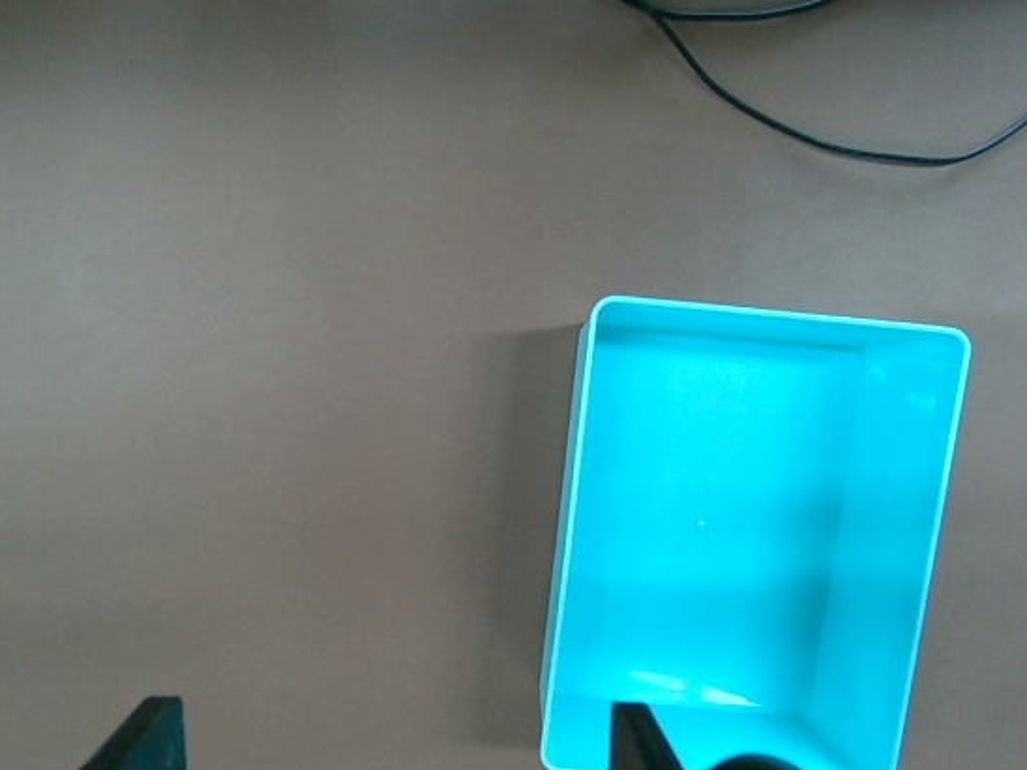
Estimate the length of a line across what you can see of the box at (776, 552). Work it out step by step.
Real size ≈ 24.0 cm
Opposite edges: (559, 529), (931, 570)
Size in pixels = √((931 − 559)² + (570 − 529)²) = 374 px
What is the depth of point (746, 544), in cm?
56.7
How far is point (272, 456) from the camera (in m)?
0.562
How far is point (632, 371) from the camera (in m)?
0.551
